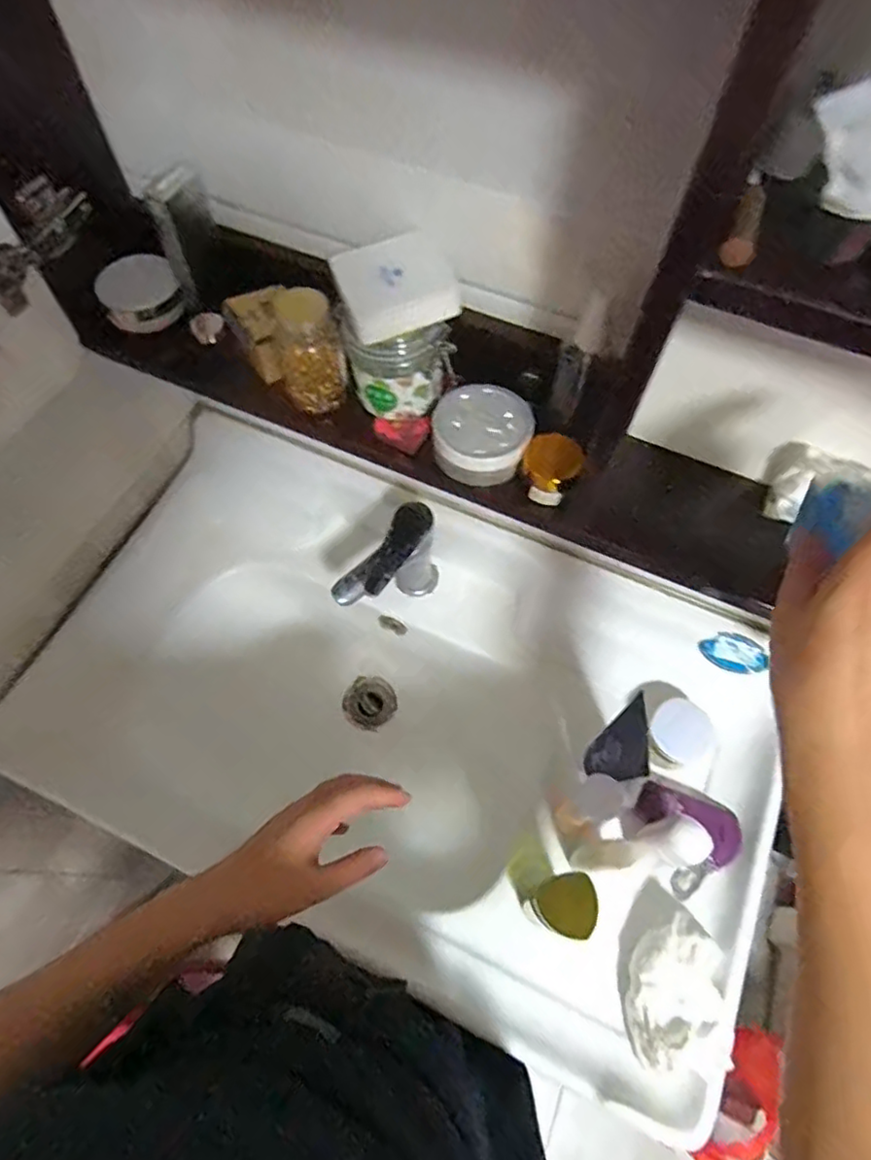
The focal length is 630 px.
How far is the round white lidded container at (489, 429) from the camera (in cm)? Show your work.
Edge pixels: (431, 432), (534, 432)
Real size ≈ 8.1 cm
Size in the image = 534 - 431 = 103 px
Distance = focal length * real size / size in the image = 630 * 8.1 / 103 = 49.5 cm
